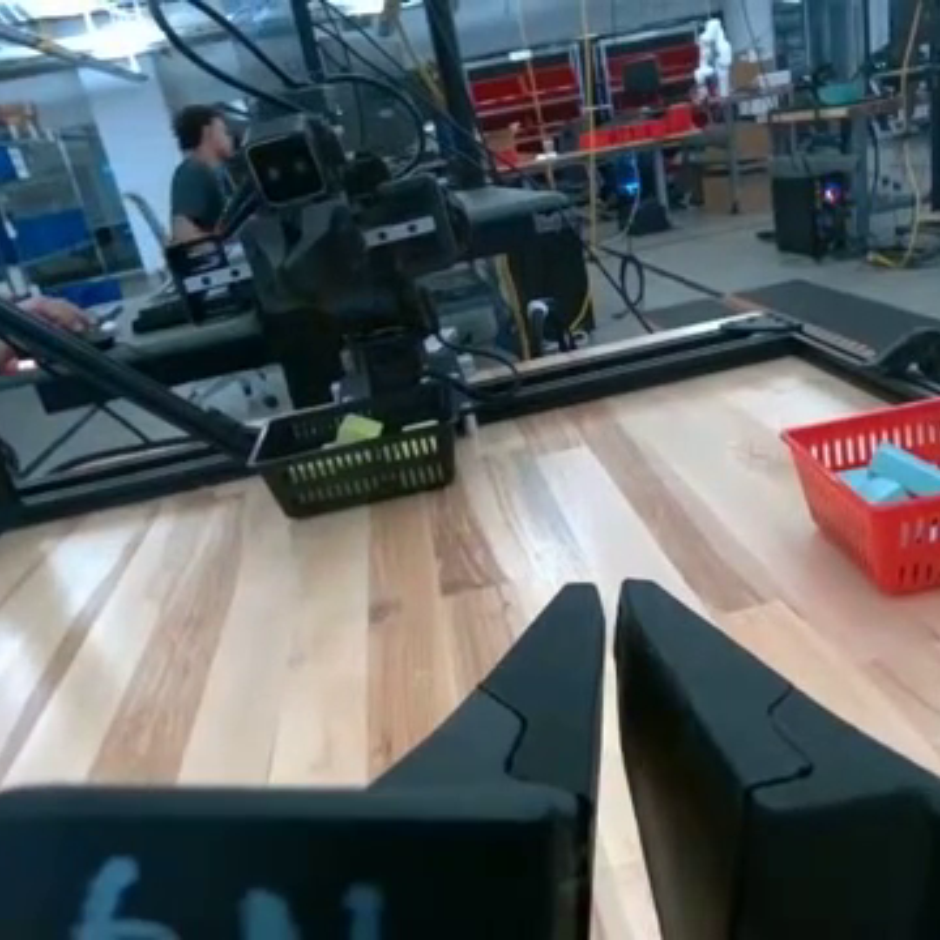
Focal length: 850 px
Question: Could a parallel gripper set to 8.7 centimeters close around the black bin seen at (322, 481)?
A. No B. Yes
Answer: A. No

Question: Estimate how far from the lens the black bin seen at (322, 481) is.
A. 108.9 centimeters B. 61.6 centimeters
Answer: B. 61.6 centimeters

